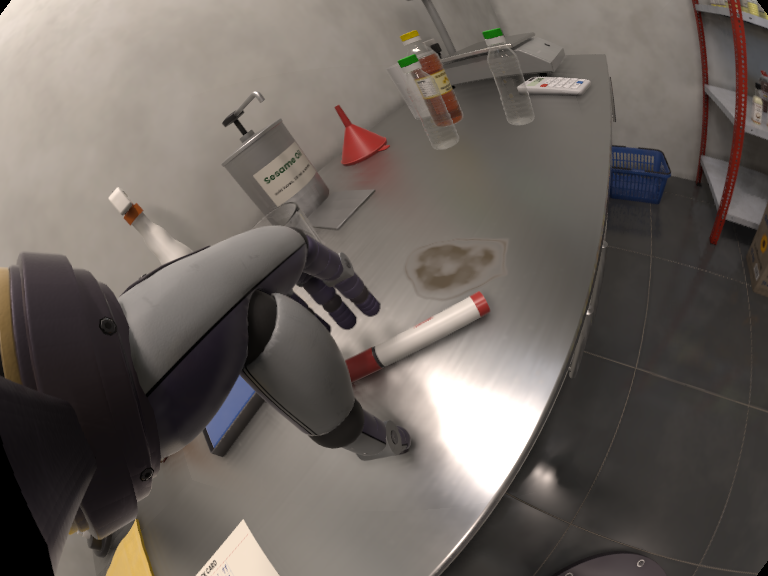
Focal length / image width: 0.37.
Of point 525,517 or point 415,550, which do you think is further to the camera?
point 525,517

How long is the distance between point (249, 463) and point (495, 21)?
6.888ft

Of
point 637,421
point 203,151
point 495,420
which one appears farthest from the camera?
point 637,421

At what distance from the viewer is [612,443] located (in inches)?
25.08

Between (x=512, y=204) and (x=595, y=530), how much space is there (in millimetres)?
1034

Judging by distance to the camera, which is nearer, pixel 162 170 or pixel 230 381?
pixel 230 381

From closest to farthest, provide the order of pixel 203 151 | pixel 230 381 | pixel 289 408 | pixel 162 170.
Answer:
pixel 230 381 → pixel 289 408 → pixel 162 170 → pixel 203 151

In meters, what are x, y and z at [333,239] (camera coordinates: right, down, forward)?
(-0.068, -0.066, 0.376)

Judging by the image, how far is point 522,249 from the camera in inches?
8.57

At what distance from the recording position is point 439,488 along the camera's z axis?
13.4 centimetres

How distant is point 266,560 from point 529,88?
0.780 m

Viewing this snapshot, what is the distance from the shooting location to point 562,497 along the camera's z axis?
2.027 ft

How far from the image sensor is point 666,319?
748 millimetres

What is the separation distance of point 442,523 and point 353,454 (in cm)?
7.8

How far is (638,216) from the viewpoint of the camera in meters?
1.081

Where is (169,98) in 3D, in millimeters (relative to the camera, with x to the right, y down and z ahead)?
(-432, -381, 364)

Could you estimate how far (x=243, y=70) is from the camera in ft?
1.468

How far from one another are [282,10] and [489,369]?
86.0 cm

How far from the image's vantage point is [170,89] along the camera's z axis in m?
0.357

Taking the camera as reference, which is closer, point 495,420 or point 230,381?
point 230,381

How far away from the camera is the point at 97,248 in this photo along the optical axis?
13.52 inches

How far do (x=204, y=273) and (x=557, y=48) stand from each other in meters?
1.026

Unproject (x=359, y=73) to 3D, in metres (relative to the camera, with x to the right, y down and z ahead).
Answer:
(-0.070, -0.613, 0.649)
